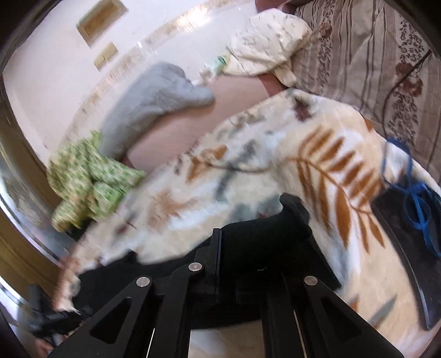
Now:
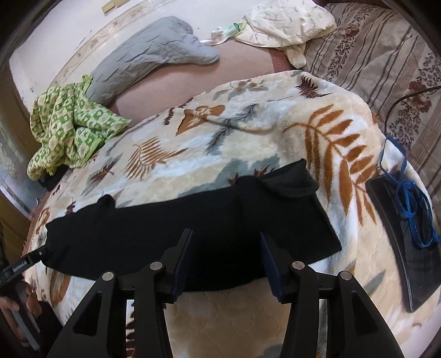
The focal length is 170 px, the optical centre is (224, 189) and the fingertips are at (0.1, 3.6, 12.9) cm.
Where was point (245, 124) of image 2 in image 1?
[245, 164]
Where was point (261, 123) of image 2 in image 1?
[258, 162]
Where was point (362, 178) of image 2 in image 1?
[365, 198]
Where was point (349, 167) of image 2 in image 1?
[346, 193]
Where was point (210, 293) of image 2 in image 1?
[222, 333]
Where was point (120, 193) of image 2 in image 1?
[142, 246]
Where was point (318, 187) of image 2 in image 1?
[317, 222]
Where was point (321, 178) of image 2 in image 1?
[318, 212]
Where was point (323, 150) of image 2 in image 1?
[316, 183]
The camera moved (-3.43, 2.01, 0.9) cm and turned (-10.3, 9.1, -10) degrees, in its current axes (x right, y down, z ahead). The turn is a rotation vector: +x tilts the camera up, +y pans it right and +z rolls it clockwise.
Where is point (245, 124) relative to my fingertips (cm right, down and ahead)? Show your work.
In image 1: (245, 164)
Lens distortion: small
With the camera's turn undone = (245, 164) rotated by (10.3, -9.1, 10) degrees = (225, 134)
Disparity in x = 225 - 245 = -20 px
Pixels from centre = 225 - 224 = 1 px
Depth = (focal length × move right - pixels from centre × move ahead) / disparity = (170 × (-3.43) - 1 × 0.9) / (-20) = (-583.1 - 0.9) / (-20) = -584 / (-20) = 29.2 cm
Right of the camera ≈ 3.7 cm
Down from the camera ≈ -12.0 cm
Offset = (right, down, depth) - fingertips = (3.7, -12.0, 29.2) - (0.1, 3.6, 12.9) = (3.6, -15.6, 16.3) cm
If I closed now, would that point be between the fingertips? no
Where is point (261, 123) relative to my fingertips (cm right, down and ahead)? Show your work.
In image 1: (258, 162)
Lens distortion: too large to triangulate
Depth ≈ 25.0 cm
Right of the camera ≈ 5.8 cm
Down from the camera ≈ -10.5 cm
Offset = (right, down, depth) - fingertips = (5.8, -10.5, 25.0) - (0.1, 3.6, 12.9) = (5.7, -14.1, 12.1) cm
If I closed now, would that point be between the fingertips? no
